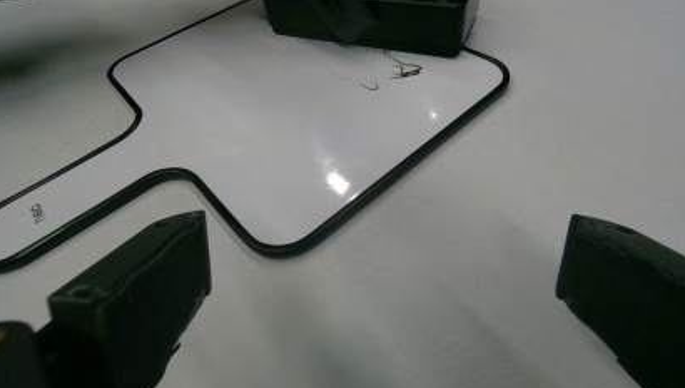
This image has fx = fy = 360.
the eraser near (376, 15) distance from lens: 20.2 centimeters
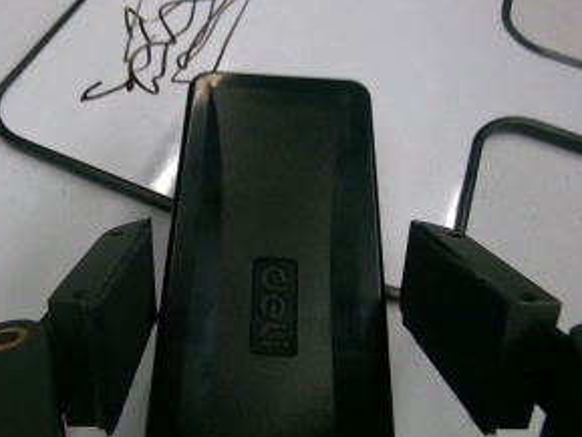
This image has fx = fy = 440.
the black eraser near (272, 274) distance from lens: 8.7 centimeters
